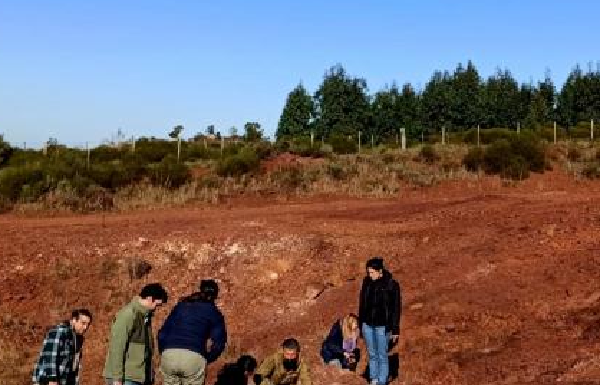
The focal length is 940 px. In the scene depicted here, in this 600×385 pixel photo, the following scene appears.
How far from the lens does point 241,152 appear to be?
32.8 metres

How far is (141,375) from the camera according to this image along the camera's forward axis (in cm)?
817

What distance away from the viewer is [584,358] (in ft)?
28.6

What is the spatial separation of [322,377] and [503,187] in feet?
58.2

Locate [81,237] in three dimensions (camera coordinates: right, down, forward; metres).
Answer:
(-4.11, 0.88, 18.66)

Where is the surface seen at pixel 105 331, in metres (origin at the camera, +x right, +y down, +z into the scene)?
(-3.08, 2.23, 15.60)

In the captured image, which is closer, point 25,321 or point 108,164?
point 25,321

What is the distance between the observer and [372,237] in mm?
17521

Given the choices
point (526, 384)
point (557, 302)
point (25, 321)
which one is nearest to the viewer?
point (526, 384)

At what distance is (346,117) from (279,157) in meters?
17.4

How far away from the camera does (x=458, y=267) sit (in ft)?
47.6

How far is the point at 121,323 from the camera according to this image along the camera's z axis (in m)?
8.14

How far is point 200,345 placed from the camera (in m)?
7.86

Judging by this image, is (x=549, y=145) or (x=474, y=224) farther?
(x=549, y=145)

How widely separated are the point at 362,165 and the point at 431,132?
2259cm

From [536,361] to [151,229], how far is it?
1150cm

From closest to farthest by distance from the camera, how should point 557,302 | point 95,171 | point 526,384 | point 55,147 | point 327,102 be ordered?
point 526,384 → point 557,302 → point 95,171 → point 55,147 → point 327,102

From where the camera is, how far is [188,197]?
25.8 metres

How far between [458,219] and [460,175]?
1038cm

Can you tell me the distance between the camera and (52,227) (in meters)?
20.3

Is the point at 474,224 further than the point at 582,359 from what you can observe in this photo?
Yes

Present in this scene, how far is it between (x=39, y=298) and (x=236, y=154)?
1701 cm

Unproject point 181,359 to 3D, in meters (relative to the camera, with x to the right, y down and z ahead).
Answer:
(-0.95, 1.36, 7.82)
